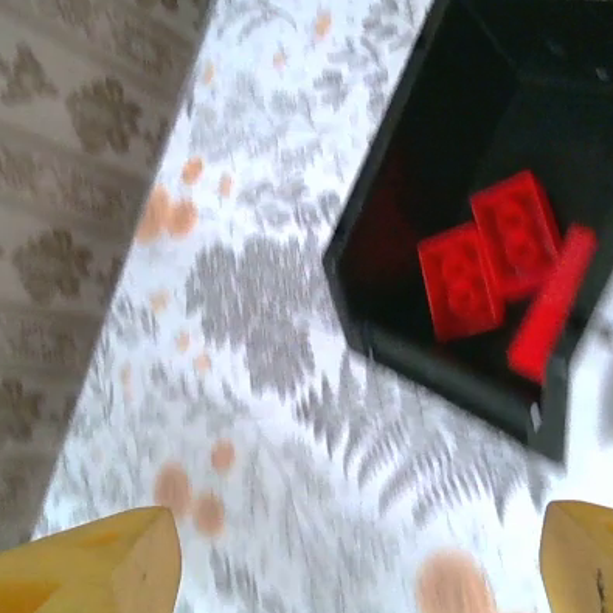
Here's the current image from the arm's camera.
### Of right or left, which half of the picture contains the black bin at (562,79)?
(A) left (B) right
B

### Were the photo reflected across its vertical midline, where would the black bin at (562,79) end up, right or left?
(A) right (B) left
B

